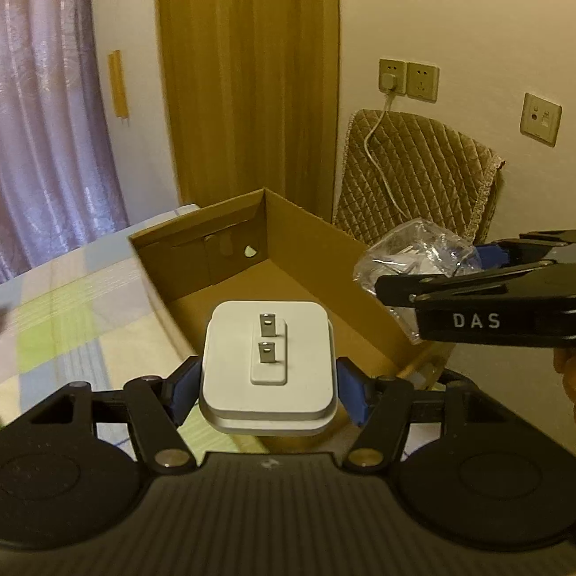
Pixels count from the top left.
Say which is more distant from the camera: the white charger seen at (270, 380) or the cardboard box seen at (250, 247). the cardboard box
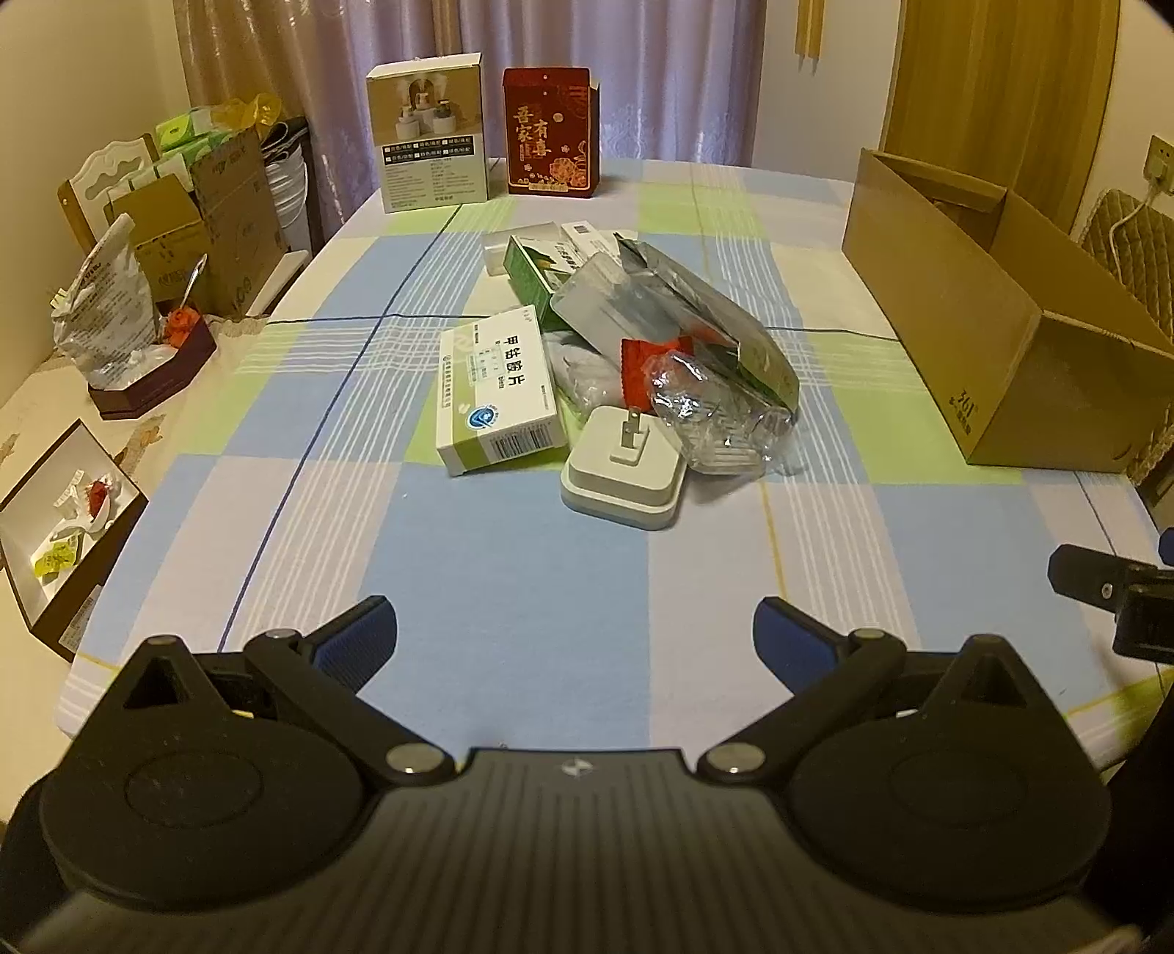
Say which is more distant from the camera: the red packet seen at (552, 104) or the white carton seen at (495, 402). the red packet
